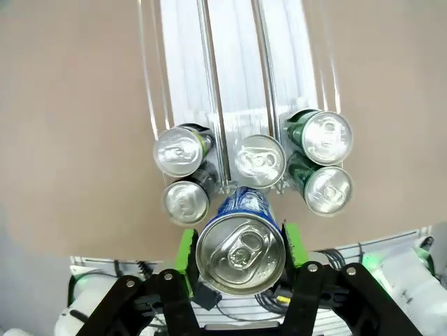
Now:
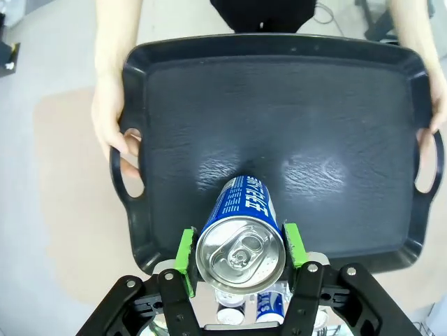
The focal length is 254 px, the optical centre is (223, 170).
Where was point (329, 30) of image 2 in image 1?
out of view
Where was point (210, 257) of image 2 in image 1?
moved
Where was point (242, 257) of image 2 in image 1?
moved
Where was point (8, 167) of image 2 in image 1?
out of view
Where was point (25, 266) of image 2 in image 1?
[15, 255]
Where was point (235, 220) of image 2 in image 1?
moved
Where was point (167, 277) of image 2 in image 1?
on the gripper
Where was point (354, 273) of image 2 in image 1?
on the gripper
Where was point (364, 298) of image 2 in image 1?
on the gripper
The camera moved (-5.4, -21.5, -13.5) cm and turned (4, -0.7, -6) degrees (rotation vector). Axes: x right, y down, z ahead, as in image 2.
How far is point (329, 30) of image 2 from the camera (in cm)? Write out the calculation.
Match in image 1: out of view, so can't triangulate
Depth ~ 121.6 cm
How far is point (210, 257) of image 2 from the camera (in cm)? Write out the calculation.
Match in image 1: it moved, so can't triangulate
Depth ~ 13.7 cm
